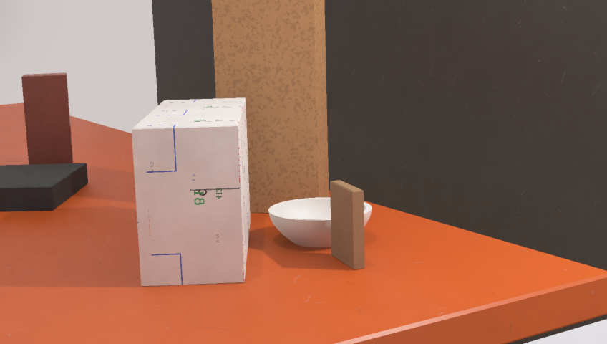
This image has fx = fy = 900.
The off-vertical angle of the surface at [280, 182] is 0°.
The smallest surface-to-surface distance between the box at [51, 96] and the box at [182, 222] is 26.0 cm.
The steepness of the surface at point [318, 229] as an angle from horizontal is 65°.
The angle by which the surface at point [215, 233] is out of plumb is 0°.
